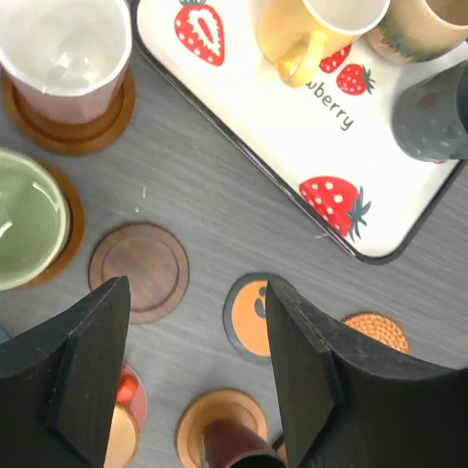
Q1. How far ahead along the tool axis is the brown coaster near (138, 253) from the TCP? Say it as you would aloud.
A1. fifteen centimetres

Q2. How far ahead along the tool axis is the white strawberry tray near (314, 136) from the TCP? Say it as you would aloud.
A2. twenty-six centimetres

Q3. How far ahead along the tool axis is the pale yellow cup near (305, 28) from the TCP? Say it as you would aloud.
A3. twenty-four centimetres

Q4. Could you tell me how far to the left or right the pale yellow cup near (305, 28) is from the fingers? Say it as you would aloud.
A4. eight centimetres right

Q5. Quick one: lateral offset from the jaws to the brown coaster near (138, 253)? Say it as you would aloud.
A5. five centimetres left

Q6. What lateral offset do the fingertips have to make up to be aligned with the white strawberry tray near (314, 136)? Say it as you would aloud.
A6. eleven centimetres right

